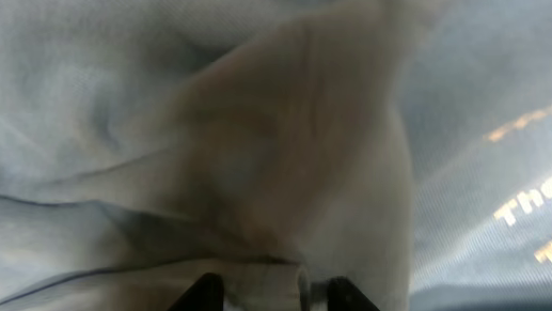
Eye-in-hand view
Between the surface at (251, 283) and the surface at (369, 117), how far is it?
0.059 m
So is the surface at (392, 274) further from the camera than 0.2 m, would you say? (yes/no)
no
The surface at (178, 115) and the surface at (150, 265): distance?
0.047 m
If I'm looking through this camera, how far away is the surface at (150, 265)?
0.105 m
